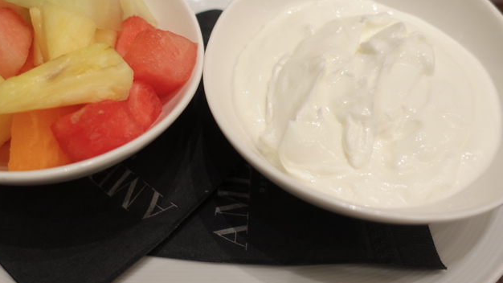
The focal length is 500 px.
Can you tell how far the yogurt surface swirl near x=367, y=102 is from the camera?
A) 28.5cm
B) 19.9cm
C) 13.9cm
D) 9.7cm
B

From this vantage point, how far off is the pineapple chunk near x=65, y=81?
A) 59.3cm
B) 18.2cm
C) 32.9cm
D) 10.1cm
B

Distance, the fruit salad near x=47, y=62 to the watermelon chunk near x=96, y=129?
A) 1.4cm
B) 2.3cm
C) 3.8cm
C

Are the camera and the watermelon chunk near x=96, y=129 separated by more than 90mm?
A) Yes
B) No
A

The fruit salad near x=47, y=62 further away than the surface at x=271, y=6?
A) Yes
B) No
B

